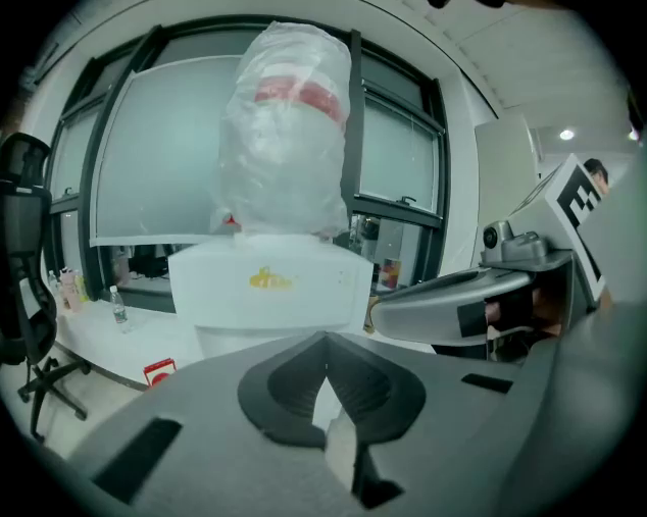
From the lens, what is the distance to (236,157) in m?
0.182

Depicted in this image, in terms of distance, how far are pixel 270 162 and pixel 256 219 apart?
8.9cm

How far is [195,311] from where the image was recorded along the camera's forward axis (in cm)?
16.9

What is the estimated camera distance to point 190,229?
2.102 ft

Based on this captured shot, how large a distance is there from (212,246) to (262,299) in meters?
0.111

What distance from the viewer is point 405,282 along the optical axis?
54.84 inches

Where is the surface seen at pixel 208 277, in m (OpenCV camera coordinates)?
(-0.144, 0.025, 0.167)

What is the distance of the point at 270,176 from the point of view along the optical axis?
0.201 m

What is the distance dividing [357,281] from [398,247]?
4.656 feet

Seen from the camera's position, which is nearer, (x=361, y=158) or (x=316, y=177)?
(x=316, y=177)

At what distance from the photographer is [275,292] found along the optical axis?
0.193 meters

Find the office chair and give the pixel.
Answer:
(22, 295)

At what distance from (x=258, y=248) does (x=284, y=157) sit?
0.447ft

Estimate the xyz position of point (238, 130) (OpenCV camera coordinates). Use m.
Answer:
(-0.125, -0.187, 0.168)

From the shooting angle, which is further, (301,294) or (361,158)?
(361,158)

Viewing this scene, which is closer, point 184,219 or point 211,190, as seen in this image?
point 211,190

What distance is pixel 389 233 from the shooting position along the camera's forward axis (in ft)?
4.507

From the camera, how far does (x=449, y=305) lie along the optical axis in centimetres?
6.7
